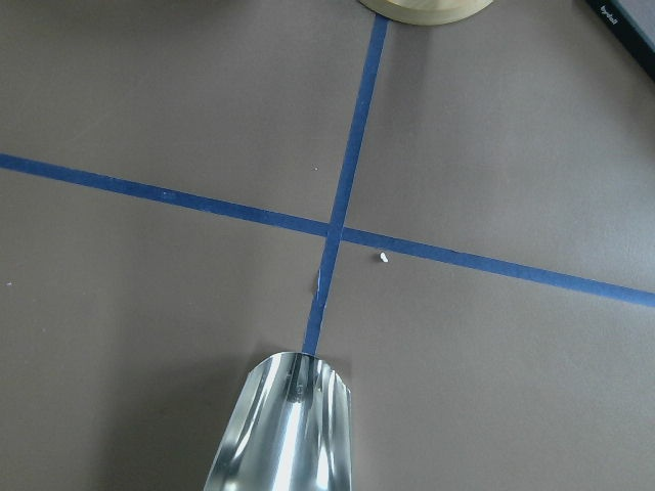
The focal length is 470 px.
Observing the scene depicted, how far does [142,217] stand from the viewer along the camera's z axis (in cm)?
33.2

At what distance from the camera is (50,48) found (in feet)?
1.079

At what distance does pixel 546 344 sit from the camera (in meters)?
0.343

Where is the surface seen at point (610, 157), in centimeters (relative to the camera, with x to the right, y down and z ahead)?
(20.6, -6.4, 34.5)

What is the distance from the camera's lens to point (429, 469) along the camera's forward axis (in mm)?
340

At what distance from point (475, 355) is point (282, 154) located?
19.9 centimetres

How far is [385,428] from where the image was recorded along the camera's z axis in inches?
13.35

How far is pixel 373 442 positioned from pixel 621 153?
0.909 feet

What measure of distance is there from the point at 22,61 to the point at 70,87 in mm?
38

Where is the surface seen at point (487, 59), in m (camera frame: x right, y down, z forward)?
(0.115, -0.133, 0.341)

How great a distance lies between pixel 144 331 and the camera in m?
0.332

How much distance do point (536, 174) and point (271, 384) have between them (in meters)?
0.240

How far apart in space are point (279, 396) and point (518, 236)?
0.665 ft

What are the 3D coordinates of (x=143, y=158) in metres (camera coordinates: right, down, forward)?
(-0.130, -0.060, 0.332)

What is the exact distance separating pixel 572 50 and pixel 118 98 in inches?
12.89

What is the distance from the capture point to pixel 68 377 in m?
0.330

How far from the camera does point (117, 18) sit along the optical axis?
1.085 ft

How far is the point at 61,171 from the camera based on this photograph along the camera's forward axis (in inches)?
12.98
